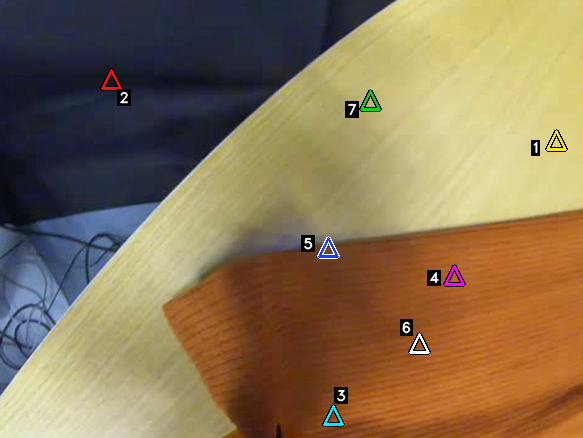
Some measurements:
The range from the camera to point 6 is 149 millimetres.
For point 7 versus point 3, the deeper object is point 7.
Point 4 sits 156 millimetres from the camera.
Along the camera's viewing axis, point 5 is 153 millimetres out.
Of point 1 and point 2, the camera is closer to point 1.
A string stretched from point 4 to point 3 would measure 83 millimetres.
